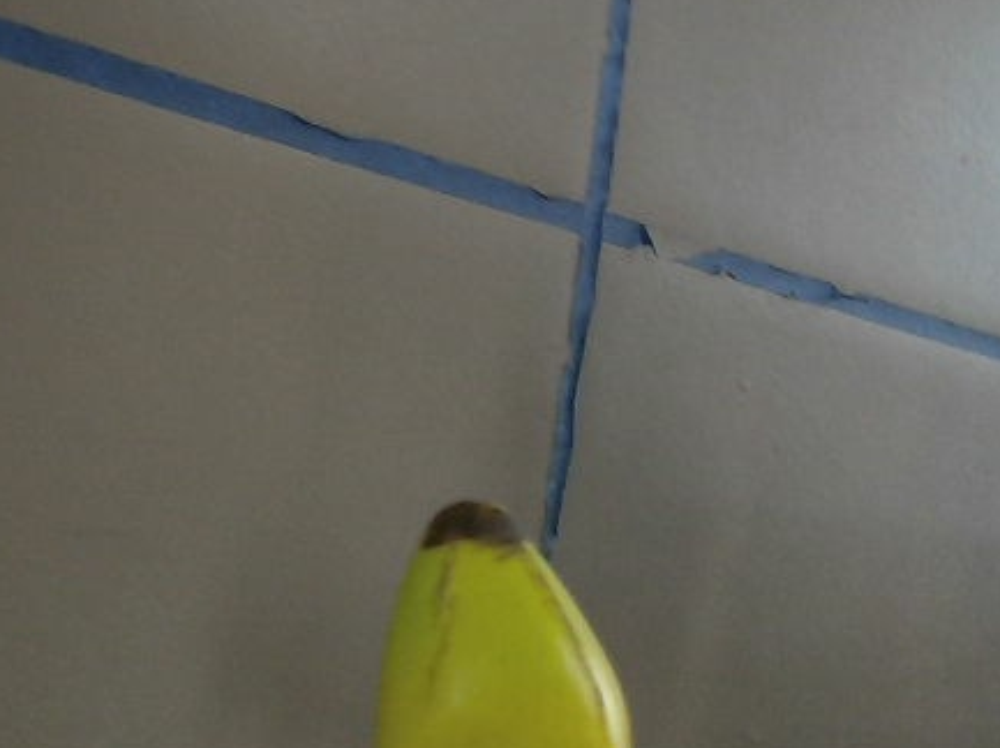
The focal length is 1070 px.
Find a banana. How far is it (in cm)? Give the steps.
Position in the image: (502, 714)
Edge pixels: (386, 659), (606, 659)
Size in the image = 606 - 386 = 220 px
Physical size: about 2.9 cm
Distance from the camera = focal length * physical size / size in the image = 1070 * 2.9 / 220 = 14.1 cm
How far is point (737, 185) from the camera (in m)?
0.396
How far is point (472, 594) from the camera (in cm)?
13.8
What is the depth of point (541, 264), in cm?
34.8
